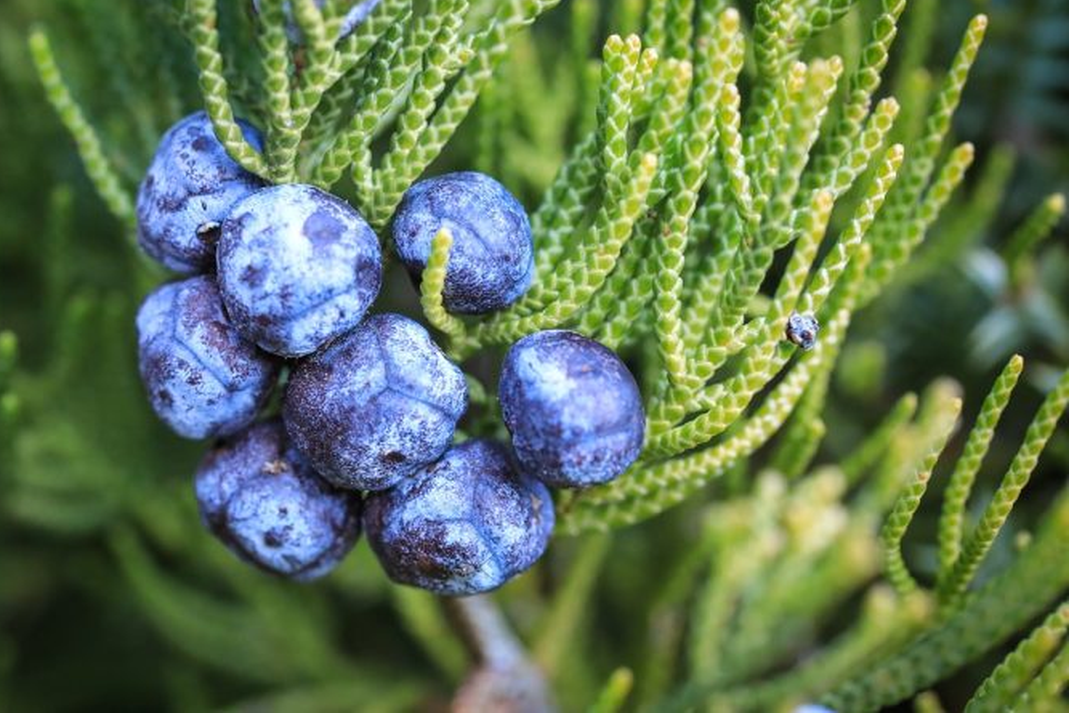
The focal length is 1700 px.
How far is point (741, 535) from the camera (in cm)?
9.5
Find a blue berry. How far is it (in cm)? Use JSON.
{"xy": [460, 521], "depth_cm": 7.7}
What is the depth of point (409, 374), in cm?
7.6
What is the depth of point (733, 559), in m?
0.096
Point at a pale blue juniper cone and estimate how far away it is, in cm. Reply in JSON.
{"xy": [375, 404], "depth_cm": 7.5}
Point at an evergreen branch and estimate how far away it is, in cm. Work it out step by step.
Position in the image: (973, 465)
Opposite edges: (938, 576), (1016, 354)
Size in pixels = sqrt((1016 - 938)^2 + (576 - 354)^2) = 235 px
True size: about 1.1 cm
Depth = focal length * true size / size in pixels = 1700 * 1.1 / 235 = 8.0 cm
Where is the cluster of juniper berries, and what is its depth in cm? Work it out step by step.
Position in the image: (359, 372)
Opposite edges: (138, 218), (552, 511)
Size in pixels = sqrt((552 - 138)^2 + (511 - 218)^2) = 507 px
True size: about 2.3 cm
Depth = focal length * true size / size in pixels = 1700 * 2.3 / 507 = 7.7 cm
